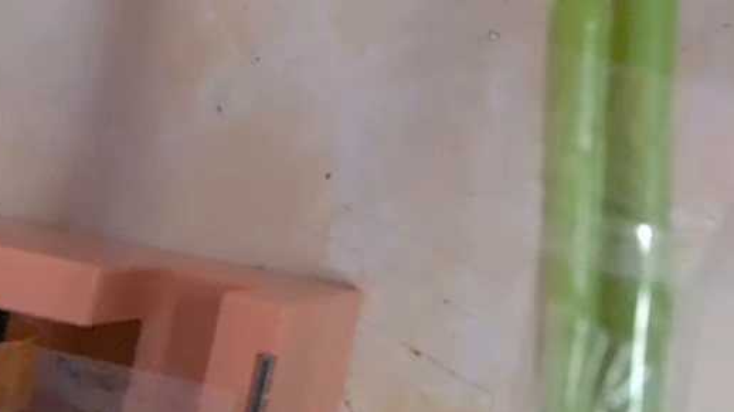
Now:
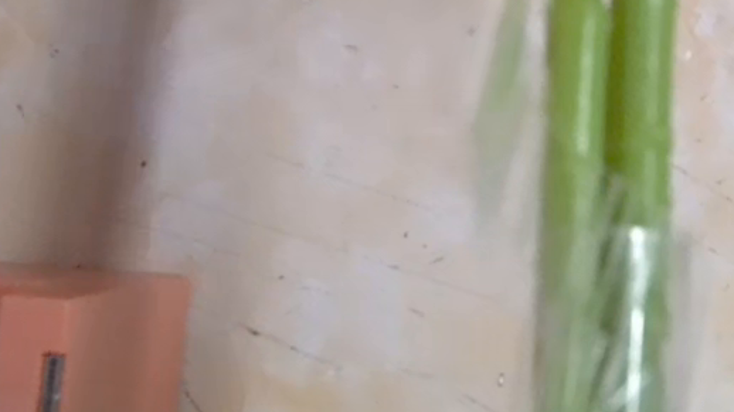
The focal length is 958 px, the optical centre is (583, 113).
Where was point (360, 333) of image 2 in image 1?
[517, 366]
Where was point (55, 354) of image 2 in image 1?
[268, 355]
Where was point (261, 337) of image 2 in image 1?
[422, 358]
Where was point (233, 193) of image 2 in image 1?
[408, 214]
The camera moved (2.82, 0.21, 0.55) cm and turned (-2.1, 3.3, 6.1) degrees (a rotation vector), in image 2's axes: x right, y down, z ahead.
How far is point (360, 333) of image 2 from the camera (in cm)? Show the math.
In image 1: (517, 366)
Lens distortion: small, but non-square pixels can throw off triangulation
Depth by eye ≈ 21.9 cm
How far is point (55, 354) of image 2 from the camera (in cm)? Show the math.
In image 1: (268, 355)
Lens distortion: small, but non-square pixels can throw off triangulation
Depth by eye ≈ 16.2 cm
